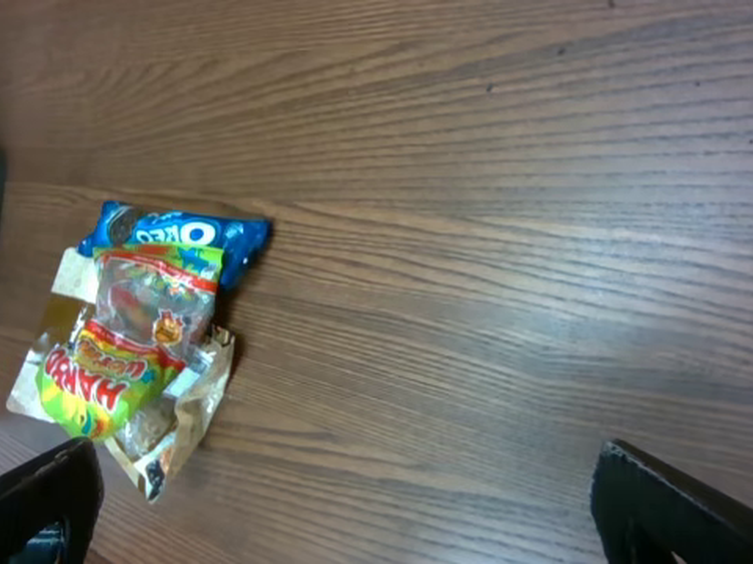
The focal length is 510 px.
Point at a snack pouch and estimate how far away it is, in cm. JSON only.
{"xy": [105, 373], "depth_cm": 36.0}
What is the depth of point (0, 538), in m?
0.069
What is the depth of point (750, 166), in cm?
26.0
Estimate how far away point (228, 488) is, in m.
0.410
